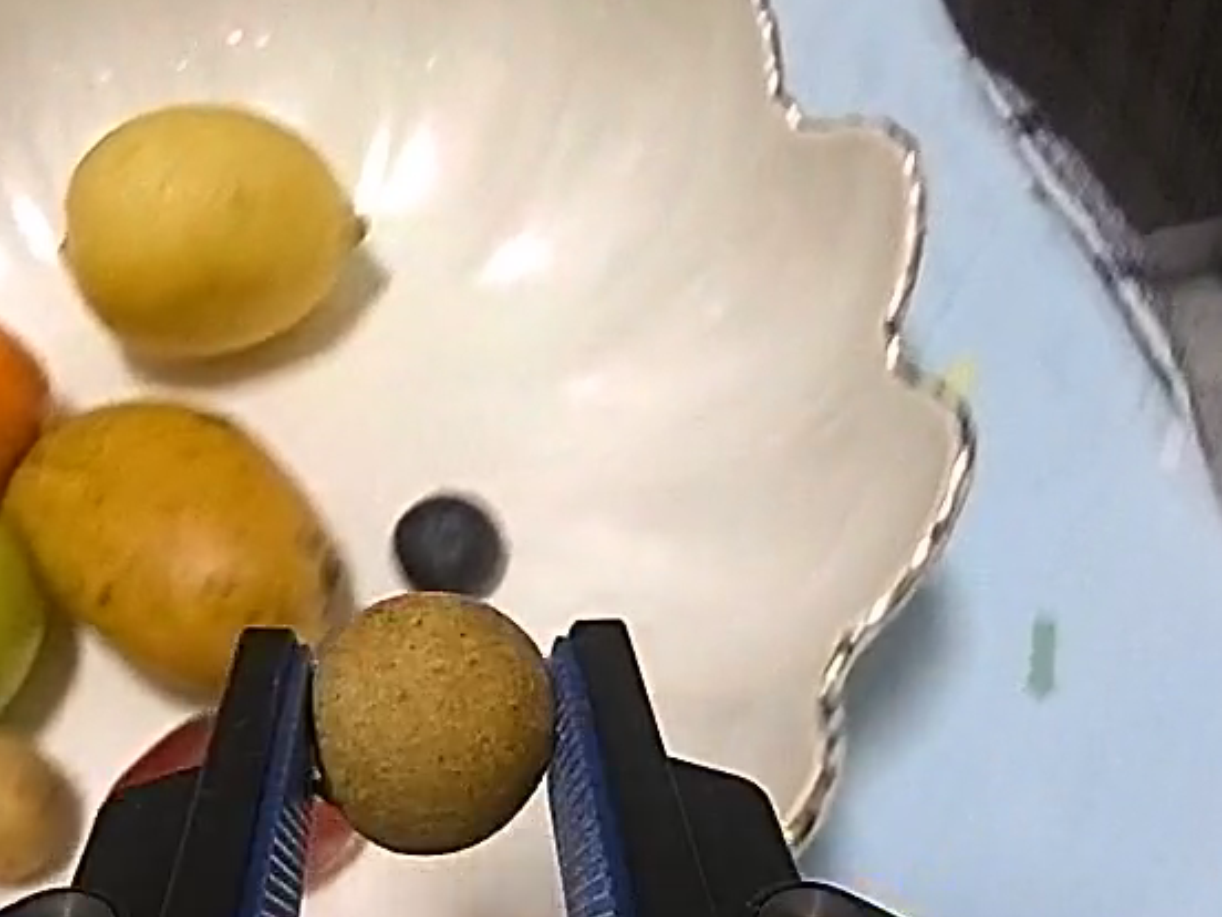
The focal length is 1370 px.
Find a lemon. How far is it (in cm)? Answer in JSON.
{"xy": [209, 231], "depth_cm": 27.4}
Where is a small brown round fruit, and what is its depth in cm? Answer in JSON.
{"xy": [430, 720], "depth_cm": 10.8}
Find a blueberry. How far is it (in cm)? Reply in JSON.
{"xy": [450, 543], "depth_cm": 25.5}
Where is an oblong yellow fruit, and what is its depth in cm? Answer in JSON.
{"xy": [169, 541], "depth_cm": 23.7}
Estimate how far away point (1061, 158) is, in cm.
31.9
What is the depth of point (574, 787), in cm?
10.2
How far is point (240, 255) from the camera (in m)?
0.276
